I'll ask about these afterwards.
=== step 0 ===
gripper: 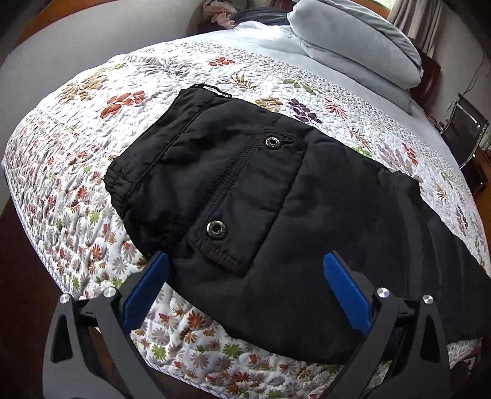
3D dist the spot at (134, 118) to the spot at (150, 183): 160 mm
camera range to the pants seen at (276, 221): 123 mm
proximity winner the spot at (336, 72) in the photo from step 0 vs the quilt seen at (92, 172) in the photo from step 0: the quilt seen at (92, 172) in the photo from step 0
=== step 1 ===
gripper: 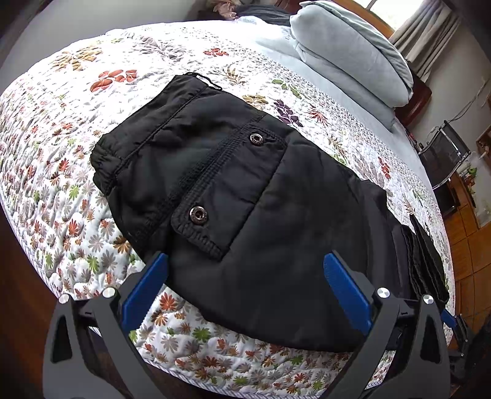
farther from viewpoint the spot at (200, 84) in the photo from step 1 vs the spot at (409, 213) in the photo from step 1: the spot at (409, 213) in the photo from step 1
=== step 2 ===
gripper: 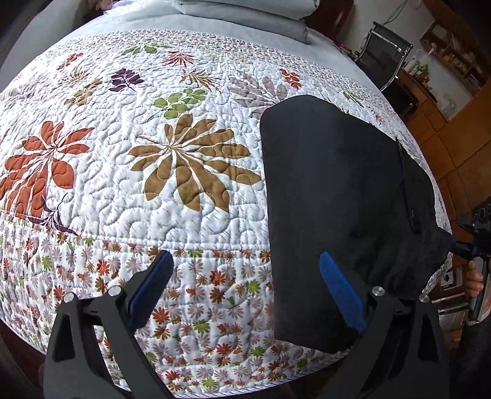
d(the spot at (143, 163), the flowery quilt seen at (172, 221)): 78 mm
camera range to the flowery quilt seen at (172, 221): 171 mm
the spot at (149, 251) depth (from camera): 153 mm
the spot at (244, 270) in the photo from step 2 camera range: 179 mm
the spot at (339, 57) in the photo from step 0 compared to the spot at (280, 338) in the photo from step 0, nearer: the spot at (280, 338) in the photo from step 0
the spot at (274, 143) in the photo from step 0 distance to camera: 151 mm
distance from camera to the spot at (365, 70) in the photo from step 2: 1025 mm
